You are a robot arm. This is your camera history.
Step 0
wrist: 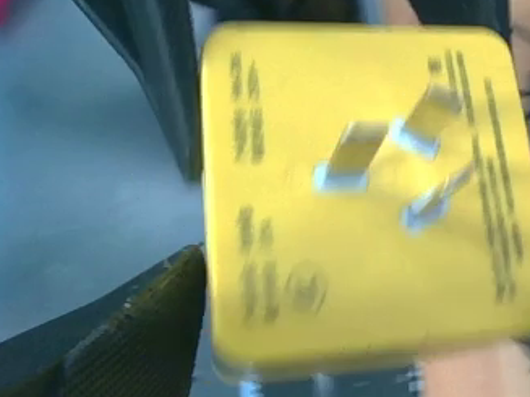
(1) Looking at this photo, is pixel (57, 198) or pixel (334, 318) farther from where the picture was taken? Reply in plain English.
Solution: As for pixel (57, 198) and pixel (334, 318), the farther away is pixel (57, 198).
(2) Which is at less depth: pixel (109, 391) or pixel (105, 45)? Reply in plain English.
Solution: Of pixel (109, 391) and pixel (105, 45), the shallower in depth is pixel (109, 391).
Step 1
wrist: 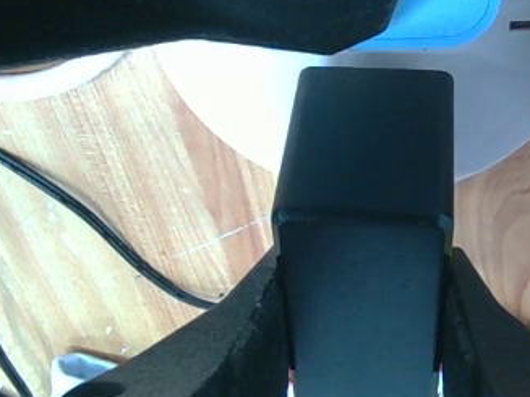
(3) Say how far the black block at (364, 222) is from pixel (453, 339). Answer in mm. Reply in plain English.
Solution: In the real scene, the black block at (364, 222) and pixel (453, 339) are separated by 26 mm, point to point.
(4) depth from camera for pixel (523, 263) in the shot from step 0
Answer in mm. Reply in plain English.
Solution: Measured from the camera, pixel (523, 263) in the shot from step 0 is 112 mm away.
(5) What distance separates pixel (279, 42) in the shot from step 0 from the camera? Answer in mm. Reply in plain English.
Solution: Judging by eye, pixel (279, 42) in the shot from step 0 is 125 mm from the camera.
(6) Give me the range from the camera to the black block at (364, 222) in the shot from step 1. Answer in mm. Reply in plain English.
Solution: The camera sees the black block at (364, 222) in the shot from step 1 at a depth of 110 mm.
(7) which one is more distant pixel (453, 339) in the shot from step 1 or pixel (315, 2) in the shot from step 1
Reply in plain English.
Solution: In terms of distance to the camera, between pixel (453, 339) in the shot from step 1 and pixel (315, 2) in the shot from step 1 the larger belongs to pixel (453, 339) in the shot from step 1.
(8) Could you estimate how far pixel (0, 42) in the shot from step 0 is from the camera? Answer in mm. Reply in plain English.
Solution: Relative to the camera, pixel (0, 42) in the shot from step 0 sits at a depth of 801 mm.
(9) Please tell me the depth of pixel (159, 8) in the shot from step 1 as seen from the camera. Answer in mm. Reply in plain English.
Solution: Measured from the camera, pixel (159, 8) in the shot from step 1 is 80 mm away.
